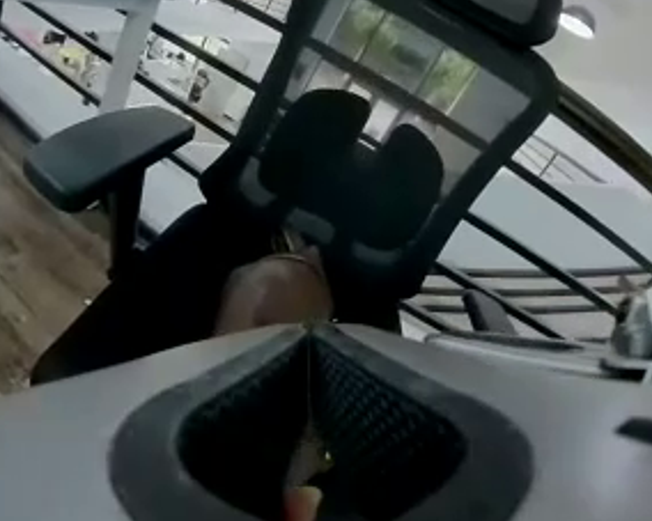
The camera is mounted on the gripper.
closer to camera: the bag at column 272, row 290 or the spot at pixel column 198, row 210? Use a full sentence. Between the spot at pixel column 198, row 210 and the bag at column 272, row 290, the nearer to the camera turns out to be the bag at column 272, row 290.
closer to camera: the spot at pixel column 255, row 168 or the spot at pixel column 8, row 283? Use a full sentence. Between the spot at pixel column 8, row 283 and the spot at pixel column 255, row 168, the nearer to the camera turns out to be the spot at pixel column 255, row 168.
closer to camera: the spot at pixel column 469, row 10 or the spot at pixel column 47, row 363? Use a full sentence. Between the spot at pixel column 47, row 363 and the spot at pixel column 469, row 10, the nearer to the camera turns out to be the spot at pixel column 47, row 363.
